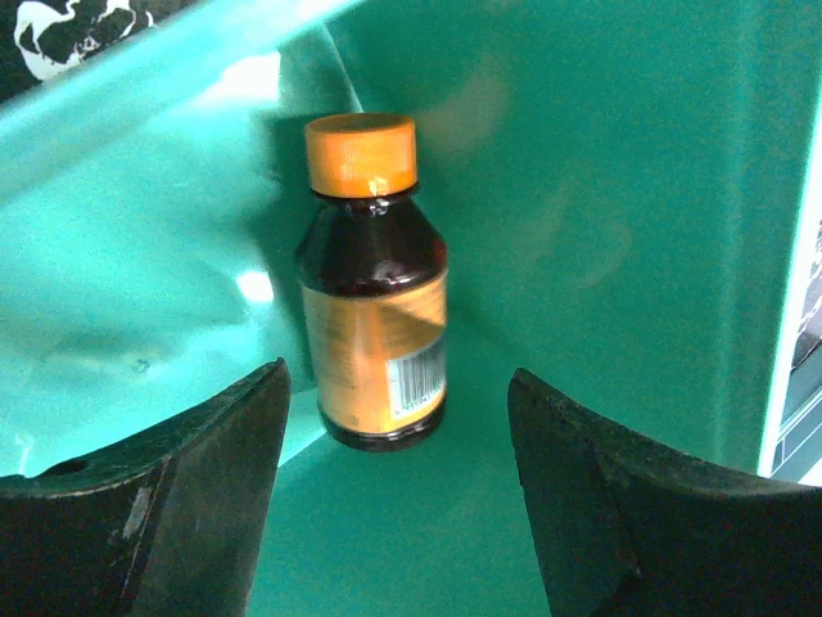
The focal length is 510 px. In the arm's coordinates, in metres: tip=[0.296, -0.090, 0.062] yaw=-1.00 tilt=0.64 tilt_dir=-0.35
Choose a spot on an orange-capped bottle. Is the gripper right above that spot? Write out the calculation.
Orange-capped bottle: at (373, 309)
Spot straight below the gripper: (395, 375)
Offset right in the picture ~ -0.006 m
Offset up in the picture ~ 0.023 m
Picture right, in the arm's axes = (cos(yaw), sin(yaw)) = (cos(-1.00), sin(-1.00)) = (0.540, -0.841)
Picture up, in the arm's axes = (-sin(yaw), cos(yaw)) = (0.841, 0.540)
Move = offset right * picture right + offset up * picture up = -0.006 * (0.540, -0.841) + 0.023 * (0.841, 0.540) = (0.016, 0.017) m
New position = tip + move = (0.296, -0.090) + (0.016, 0.017) = (0.312, -0.073) m
Distance to move = sqrt(0.016**2 + 0.017**2) = 0.023 m
Lined up (within 0.02 m)? 0.023 >= 0.02, so no
